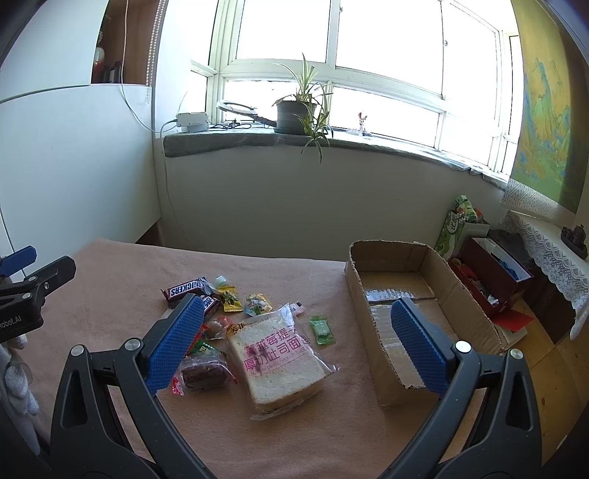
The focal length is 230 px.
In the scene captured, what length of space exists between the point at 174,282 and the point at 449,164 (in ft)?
3.126

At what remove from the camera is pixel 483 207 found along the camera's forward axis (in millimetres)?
793

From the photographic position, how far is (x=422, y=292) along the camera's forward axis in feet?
1.134

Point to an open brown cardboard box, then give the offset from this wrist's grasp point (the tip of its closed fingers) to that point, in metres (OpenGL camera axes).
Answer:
(412,265), offset (0.223, -0.027, -0.263)

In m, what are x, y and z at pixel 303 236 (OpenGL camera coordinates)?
(0.029, -0.015, -0.850)

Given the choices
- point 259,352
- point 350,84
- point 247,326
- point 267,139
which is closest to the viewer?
point 259,352

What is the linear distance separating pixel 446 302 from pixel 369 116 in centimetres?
136.4

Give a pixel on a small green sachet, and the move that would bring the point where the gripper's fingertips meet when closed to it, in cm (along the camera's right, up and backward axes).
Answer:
[321,330], offset (3.3, -9.2, -15.0)

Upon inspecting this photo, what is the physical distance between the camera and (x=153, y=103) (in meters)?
0.599

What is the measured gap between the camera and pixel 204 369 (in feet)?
0.613

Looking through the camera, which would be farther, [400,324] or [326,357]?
[326,357]

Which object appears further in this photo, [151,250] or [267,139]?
[267,139]

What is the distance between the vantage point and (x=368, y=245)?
1.230 ft

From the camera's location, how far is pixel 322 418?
6.86 inches

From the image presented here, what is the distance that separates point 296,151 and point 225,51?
1082 millimetres

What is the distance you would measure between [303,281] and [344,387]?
193mm

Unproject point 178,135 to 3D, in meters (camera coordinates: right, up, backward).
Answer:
(-0.408, 0.338, -0.664)

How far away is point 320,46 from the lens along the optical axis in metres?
1.100

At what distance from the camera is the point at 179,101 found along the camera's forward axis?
0.773 metres
